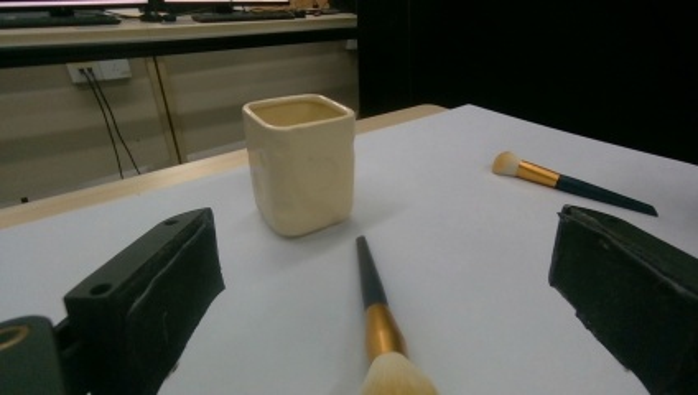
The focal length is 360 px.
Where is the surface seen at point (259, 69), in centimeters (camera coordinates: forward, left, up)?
(155.9, 39.5, 56.0)

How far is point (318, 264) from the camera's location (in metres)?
0.302

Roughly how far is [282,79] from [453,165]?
1365 millimetres

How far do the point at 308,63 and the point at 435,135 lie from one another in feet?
4.317

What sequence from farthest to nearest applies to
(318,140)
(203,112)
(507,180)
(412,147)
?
(203,112)
(412,147)
(507,180)
(318,140)

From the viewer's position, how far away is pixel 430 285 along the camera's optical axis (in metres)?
0.281

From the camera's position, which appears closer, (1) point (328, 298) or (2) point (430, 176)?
(1) point (328, 298)

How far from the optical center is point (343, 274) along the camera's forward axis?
11.50 inches

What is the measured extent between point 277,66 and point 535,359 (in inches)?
63.49

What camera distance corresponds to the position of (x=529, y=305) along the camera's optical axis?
26.6 cm

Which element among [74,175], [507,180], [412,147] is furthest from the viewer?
[74,175]

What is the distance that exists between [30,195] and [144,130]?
16.12 inches

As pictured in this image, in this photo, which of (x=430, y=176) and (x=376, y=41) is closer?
(x=430, y=176)

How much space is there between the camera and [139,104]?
50.92 inches

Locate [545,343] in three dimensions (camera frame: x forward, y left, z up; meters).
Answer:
(0.237, -0.131, -0.097)

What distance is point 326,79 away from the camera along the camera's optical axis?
1.821m

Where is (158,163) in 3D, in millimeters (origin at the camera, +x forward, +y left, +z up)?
(1425, 765, 136)

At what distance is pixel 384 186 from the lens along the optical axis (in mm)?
418

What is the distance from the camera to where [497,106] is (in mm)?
1243

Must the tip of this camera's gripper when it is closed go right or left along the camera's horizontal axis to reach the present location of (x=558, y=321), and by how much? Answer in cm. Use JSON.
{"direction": "right", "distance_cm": 14.0}

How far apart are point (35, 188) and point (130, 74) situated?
0.493 meters

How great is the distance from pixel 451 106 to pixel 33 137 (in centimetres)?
144.8

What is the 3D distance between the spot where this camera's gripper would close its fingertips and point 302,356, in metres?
0.151

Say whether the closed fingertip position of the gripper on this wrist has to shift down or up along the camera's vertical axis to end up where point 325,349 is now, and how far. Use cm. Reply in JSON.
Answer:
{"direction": "down", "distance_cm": 9.1}

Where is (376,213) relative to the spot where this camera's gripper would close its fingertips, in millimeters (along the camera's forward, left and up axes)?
(256, -18, -8)

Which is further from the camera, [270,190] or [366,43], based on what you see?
[366,43]

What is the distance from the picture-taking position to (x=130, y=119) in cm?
129.5
